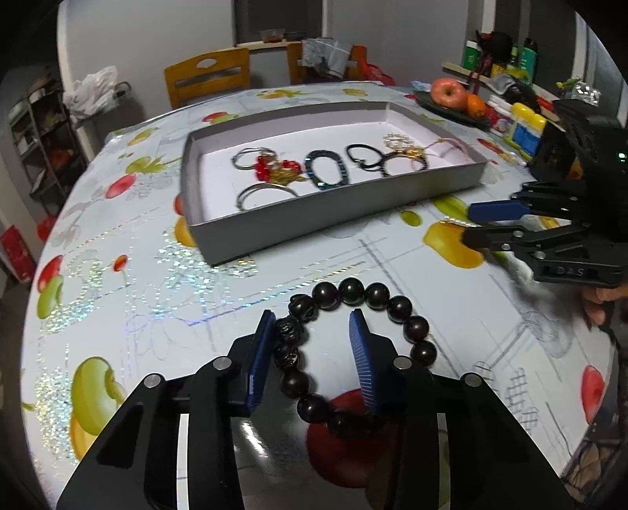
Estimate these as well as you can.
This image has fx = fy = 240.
**What's the distance from my viewpoint to point [404, 64] in centimeters?**
96.2

**Which lies at the greater depth: point [356, 78] or point [300, 289]?**
point [356, 78]

**Between point [361, 190] and point [229, 170], which is further from where the shot was taken?**
point [229, 170]

**camera to point [317, 367] longer than camera to point [212, 176]?**
no

**Point [300, 289] from point [404, 64], distance in centimeters?**
148.1

